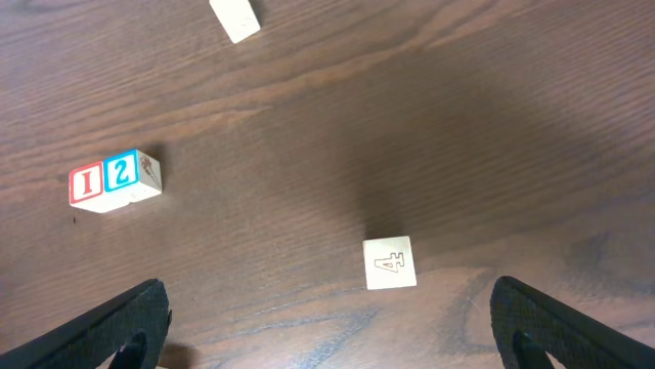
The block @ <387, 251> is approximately 29 millimetres in width.
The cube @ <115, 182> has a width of 40 millimetres.
